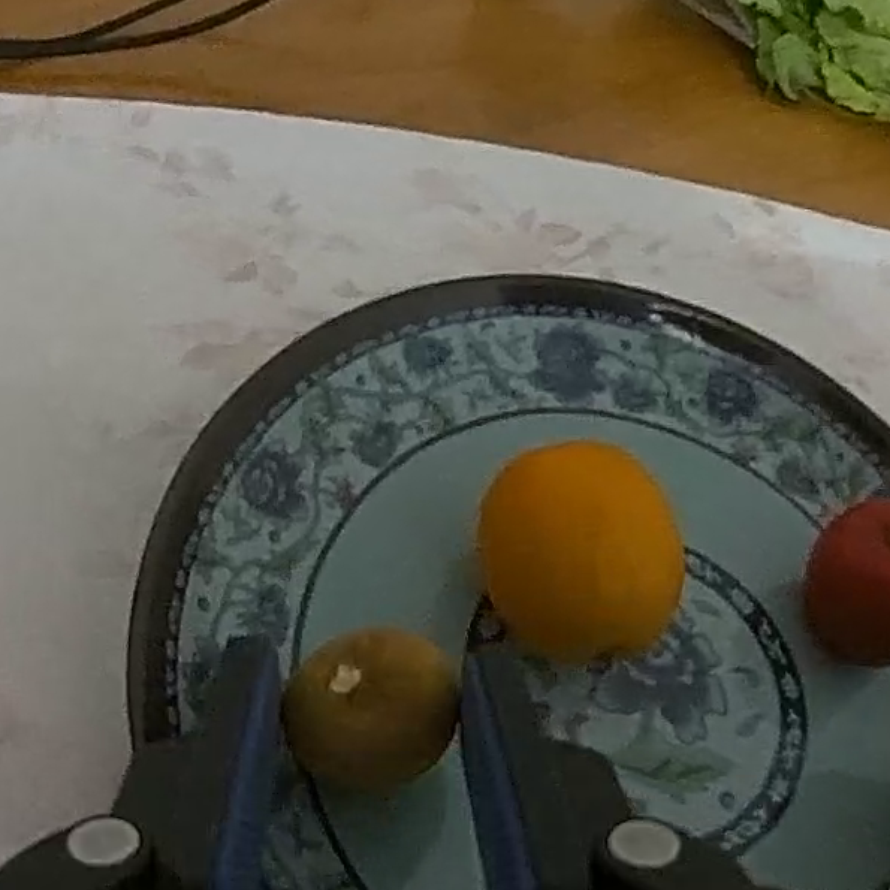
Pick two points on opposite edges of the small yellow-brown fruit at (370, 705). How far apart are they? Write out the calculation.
Actual size ≈ 2.3 cm
Opposite edges: (370, 628), (370, 792)
Size in the image = 792 - 628 = 164 px
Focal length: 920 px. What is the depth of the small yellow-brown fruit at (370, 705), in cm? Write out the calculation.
Distance = focal length · actual size / size in the image = 920 · 2.3 / 164 = 12.9 cm
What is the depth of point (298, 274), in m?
0.214
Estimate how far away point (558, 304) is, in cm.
19.3
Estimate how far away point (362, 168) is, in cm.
24.9
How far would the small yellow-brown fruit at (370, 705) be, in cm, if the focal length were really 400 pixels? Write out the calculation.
Distance = focal length · actual size / size in the image = 400 · 2.3 / 164 = 5.6 cm
